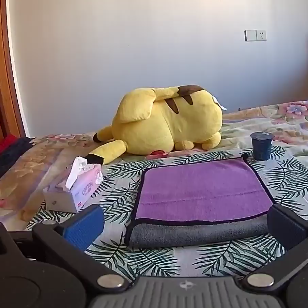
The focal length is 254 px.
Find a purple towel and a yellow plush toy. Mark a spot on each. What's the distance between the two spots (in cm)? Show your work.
Purple towel: pixel (202, 188), depth ≈ 57.7 cm
Yellow plush toy: pixel (164, 126), depth ≈ 84.6 cm
Gap in the image plane ≈ 19.9 cm
Depth gap = 84.6 - 57.7 = 26.9 cm
Total distance = √(gap in the image plane² + depth gap²) = √(19.9² + 26.9²) = 33.5 cm
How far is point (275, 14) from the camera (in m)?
1.684
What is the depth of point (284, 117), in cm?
109.3
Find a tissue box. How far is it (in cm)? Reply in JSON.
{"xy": [74, 190], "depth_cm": 50.8}
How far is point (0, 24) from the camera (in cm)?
139.2
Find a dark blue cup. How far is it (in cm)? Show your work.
Pixel: (260, 145)
Edge pixels: (261, 131), (261, 160)
Size in the image = 160 - 131 = 29 px
Real size ≈ 8.3 cm
Depth = focal length × real size / size in the image = 254 × 8.3 / 29 = 72.7 cm
